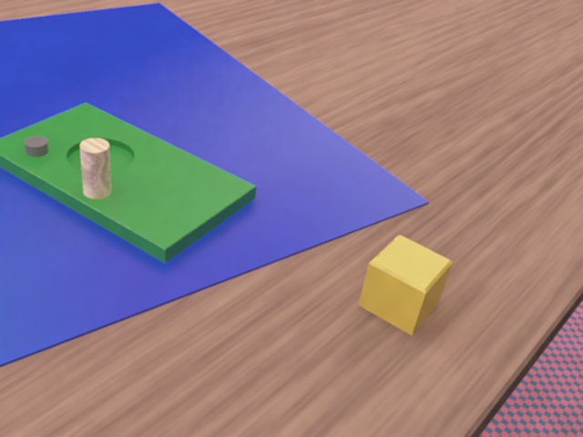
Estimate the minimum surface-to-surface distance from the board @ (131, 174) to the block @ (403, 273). 4.0 in.
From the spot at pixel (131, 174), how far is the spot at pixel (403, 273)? 7.3 in.
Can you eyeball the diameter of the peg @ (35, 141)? 0.6 in.
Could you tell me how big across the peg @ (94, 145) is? 0.6 in.
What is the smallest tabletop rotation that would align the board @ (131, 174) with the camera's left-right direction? 34°.
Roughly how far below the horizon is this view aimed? 36°.
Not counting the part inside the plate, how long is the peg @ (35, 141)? 0.3 in.
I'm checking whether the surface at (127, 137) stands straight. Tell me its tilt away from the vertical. 90°.
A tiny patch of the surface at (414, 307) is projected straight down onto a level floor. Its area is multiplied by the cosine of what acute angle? 90°.
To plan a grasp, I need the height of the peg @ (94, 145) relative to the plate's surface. 1.3 in.
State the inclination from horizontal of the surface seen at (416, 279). 2°.
